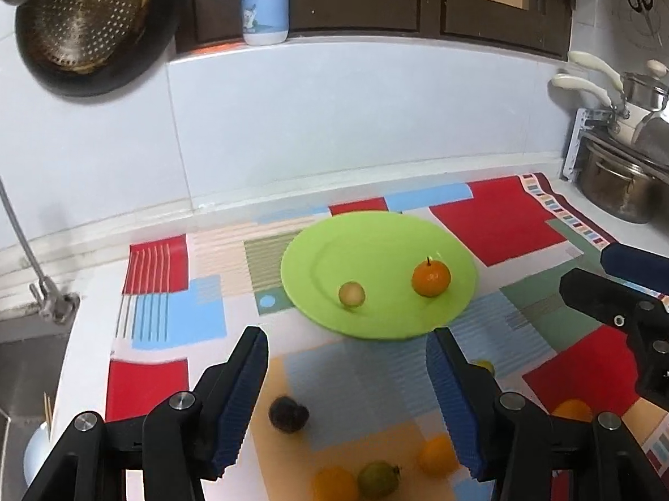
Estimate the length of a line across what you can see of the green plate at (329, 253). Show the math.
True size ≈ 21.7 cm
Opposite edges: (280, 275), (478, 275)
Size in pixels = 478 - 280 = 198 px
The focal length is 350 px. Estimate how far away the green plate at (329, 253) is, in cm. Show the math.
Depth = focal length * true size / size in pixels = 350 * 21.7 / 198 = 38.4 cm
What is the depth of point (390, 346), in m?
0.314
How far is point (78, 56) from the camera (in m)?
0.245
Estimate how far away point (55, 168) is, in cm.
32.9
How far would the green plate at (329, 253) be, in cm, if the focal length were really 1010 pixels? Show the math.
Depth = focal length * true size / size in pixels = 1010 * 21.7 / 198 = 110.7 cm
